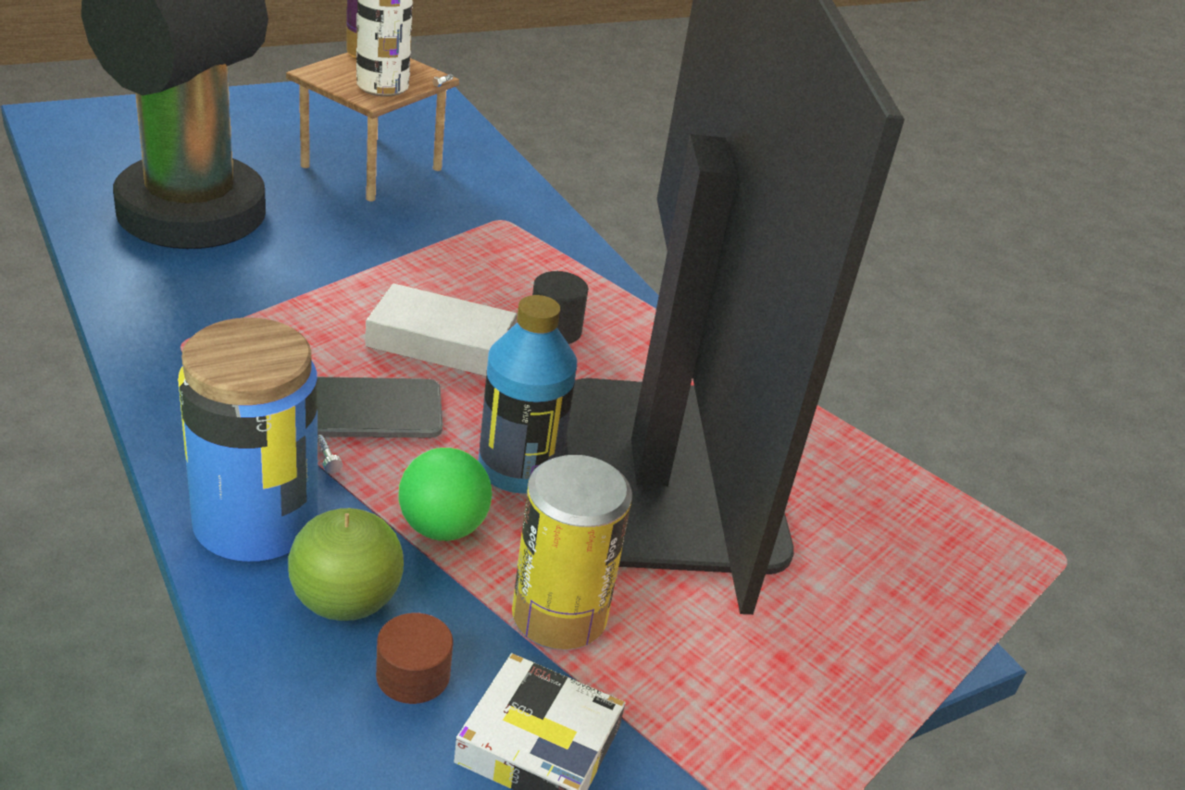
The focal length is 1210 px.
Q: Tell me the distance from the camera to the monitor at (744, 285). No need to be exact.
A: Looking through the camera, the monitor at (744, 285) is about 0.75 metres away.
Q: Tell me the distance from the camera to the ball at (444, 494). No need to be exact.
A: Looking through the camera, the ball at (444, 494) is about 0.84 metres away.
Q: Tell me the distance from the camera to the jar at (250, 437). No need to be exact.
A: Looking through the camera, the jar at (250, 437) is about 0.77 metres away.
Q: Tell me the distance from the camera to the spot at pixel (506, 313). No need to be exact.
A: Looking through the camera, the spot at pixel (506, 313) is about 1.07 metres away.
Q: Tell me the distance from the camera to the bolt at (330, 460). No need to be exact.
A: Looking through the camera, the bolt at (330, 460) is about 0.91 metres away.
Q: Tell me the distance from the camera to the spot at pixel (567, 286). No need to be exact.
A: Looking through the camera, the spot at pixel (567, 286) is about 1.08 metres away.
Q: What's the distance to the spot at pixel (35, 276) from the camera position? No need to be exact.
A: Relative to the camera, the spot at pixel (35, 276) sits at a depth of 2.38 metres.
